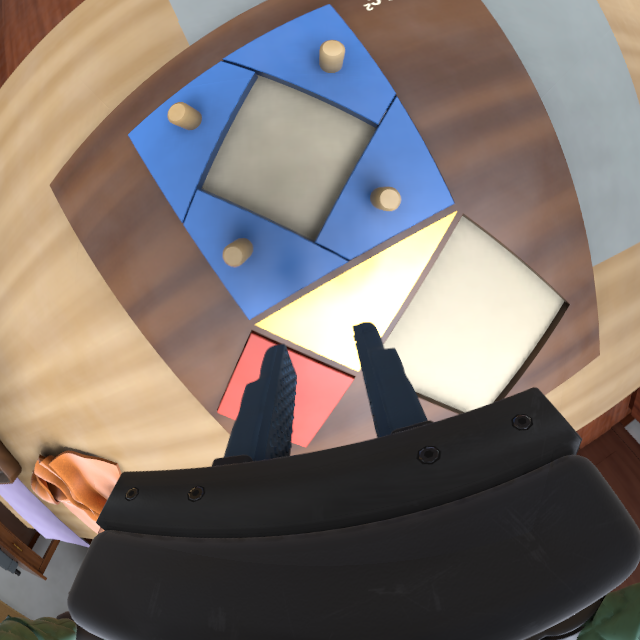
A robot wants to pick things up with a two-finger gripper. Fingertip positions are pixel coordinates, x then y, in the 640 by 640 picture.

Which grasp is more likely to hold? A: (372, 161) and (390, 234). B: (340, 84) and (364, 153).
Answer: A

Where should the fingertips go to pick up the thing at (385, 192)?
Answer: [[379, 228], [383, 168]]

